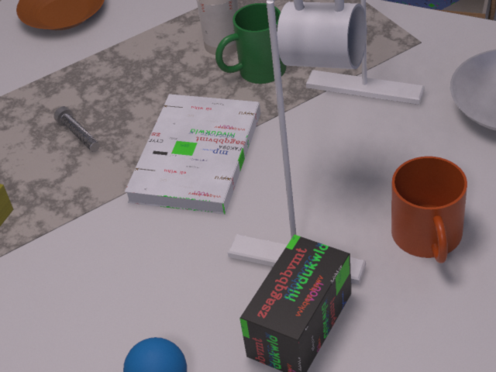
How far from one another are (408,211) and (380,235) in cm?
8.1

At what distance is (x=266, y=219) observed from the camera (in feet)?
3.789

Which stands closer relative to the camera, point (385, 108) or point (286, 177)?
point (286, 177)

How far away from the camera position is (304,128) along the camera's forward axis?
1263 millimetres

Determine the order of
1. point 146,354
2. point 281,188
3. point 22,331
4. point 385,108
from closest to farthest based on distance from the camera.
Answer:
point 146,354 < point 22,331 < point 281,188 < point 385,108

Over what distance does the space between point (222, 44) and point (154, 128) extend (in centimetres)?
15.0

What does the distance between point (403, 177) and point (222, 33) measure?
0.404m

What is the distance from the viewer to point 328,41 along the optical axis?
38.86 inches

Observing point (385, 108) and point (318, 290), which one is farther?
point (385, 108)

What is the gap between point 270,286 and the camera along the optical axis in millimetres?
990

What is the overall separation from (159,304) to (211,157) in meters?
0.222

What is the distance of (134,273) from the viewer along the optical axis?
111.7 centimetres

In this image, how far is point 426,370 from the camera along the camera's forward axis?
3.229 feet

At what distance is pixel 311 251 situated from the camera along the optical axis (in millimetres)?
1018

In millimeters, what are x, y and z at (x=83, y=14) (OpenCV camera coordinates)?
(-263, -274, 1496)

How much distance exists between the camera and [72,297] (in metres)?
1.101

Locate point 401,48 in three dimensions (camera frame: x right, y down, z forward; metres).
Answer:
(0.223, -0.199, 1.358)

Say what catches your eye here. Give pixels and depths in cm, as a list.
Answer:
- mug (430, 191): 112.3 cm
- box (297, 305): 96.9 cm
